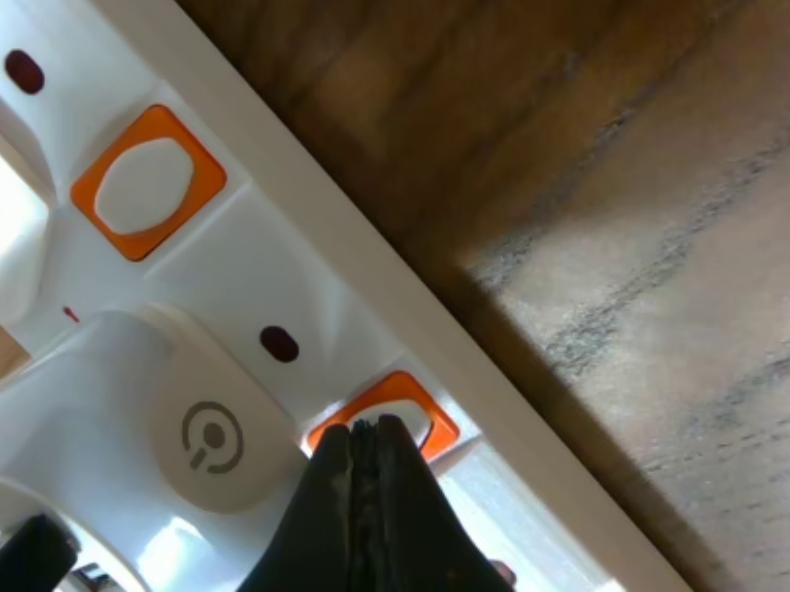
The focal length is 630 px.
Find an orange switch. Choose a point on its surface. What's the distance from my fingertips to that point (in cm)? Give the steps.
Where the fingertips would meet: at (338, 469), depth ≈ 9.5 cm
Orange switch: at (148, 183), depth ≈ 9.5 cm
Forward = object depth - fingertip depth = 9.5 - 9.5 = 0.0 cm
Right of the fingertips ≈ -2.9 cm
Down from the fingertips ≈ -4.3 cm
Total distance = sqrt(forward^2 + right^2 + down^2) = sqrt(0.0^2 + (-2.9)^2 + (-4.3)^2) = 5.2 cm
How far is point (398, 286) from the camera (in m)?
0.10
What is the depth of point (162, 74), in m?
0.09
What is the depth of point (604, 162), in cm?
9.1
